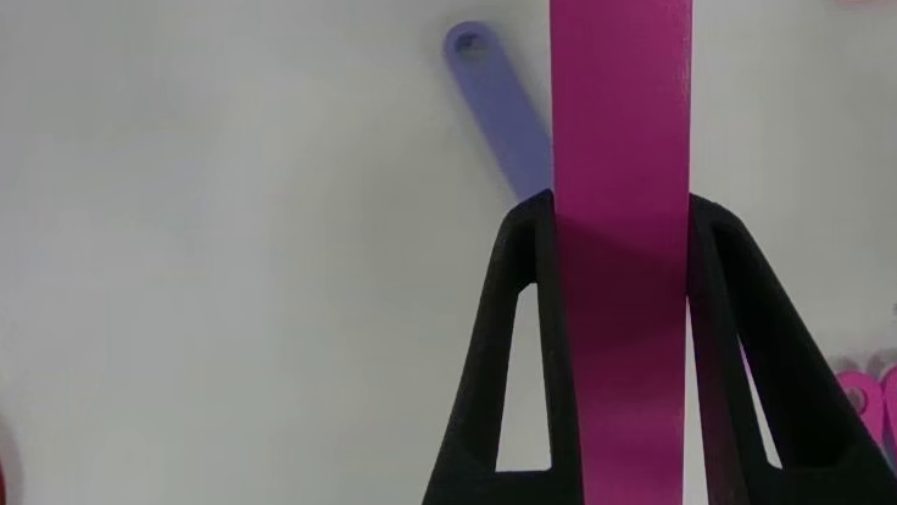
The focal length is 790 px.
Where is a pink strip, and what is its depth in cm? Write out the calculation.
Location: (622, 187)
Opposite edges: (555, 211), (689, 213)
Size in pixels = sqrt((689 - 555)^2 + (213 - 211)^2) = 134 px
Physical size ≈ 2.0 cm
Distance from the camera = focal length * physical size / size in pixels = 790 * 2.0 / 134 = 11.8 cm
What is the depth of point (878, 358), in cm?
25.7
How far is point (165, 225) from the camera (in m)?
0.239
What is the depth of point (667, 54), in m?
0.109
